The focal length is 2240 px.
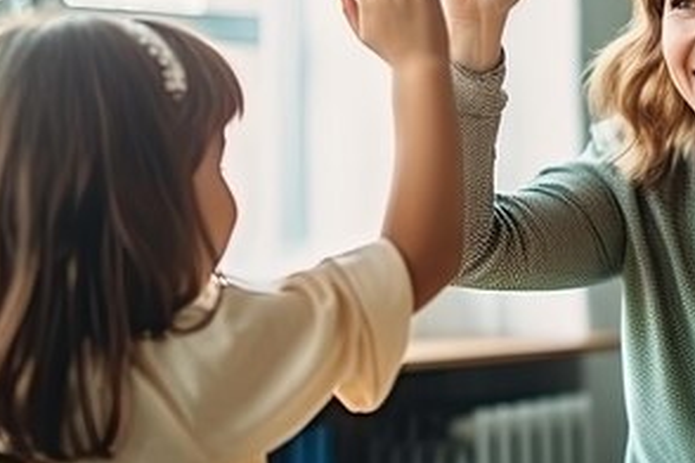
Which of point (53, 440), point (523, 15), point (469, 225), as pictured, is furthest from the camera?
point (523, 15)

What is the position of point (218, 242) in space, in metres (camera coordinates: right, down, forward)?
(-0.09, 0.01, 1.57)

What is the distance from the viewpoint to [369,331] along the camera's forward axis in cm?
154

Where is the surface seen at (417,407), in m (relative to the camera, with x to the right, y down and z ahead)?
(0.13, 0.34, 4.31)

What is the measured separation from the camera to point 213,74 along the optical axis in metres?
1.56

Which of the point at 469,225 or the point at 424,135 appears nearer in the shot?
the point at 424,135

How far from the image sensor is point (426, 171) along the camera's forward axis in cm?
163

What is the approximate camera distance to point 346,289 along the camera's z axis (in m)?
1.54

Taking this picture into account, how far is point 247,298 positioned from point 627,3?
10.5 feet

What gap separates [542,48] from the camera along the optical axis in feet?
14.7

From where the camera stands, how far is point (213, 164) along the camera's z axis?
5.14ft

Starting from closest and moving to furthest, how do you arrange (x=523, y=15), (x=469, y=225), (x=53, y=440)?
(x=53, y=440) < (x=469, y=225) < (x=523, y=15)

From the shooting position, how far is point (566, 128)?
14.5ft

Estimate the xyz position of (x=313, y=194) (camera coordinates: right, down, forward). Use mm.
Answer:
(-64, -69, 4219)

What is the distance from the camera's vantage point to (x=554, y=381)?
4.58 metres

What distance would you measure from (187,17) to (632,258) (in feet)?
6.32

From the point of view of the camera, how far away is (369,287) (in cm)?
155

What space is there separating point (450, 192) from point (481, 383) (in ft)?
9.46

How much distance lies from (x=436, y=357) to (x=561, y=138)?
0.70m

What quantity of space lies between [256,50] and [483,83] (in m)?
2.17

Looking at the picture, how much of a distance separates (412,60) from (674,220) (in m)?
0.76

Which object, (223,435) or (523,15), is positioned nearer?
(223,435)
